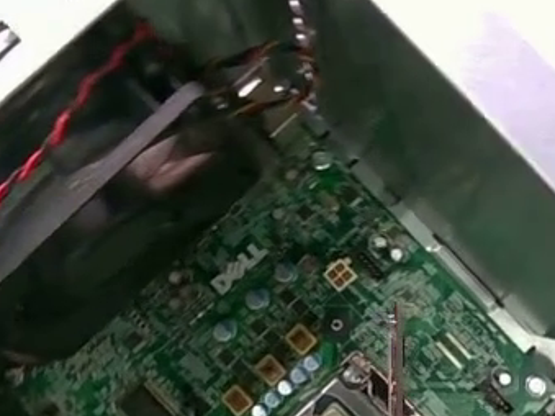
**When you look at this photo, can you tell me which of the two, pixel (x=85, y=226) or the green motherboard at (x=205, y=323), is positioned farther away from the camera that took it?**
green motherboard at (x=205, y=323)

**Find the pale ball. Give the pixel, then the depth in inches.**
Not in this picture

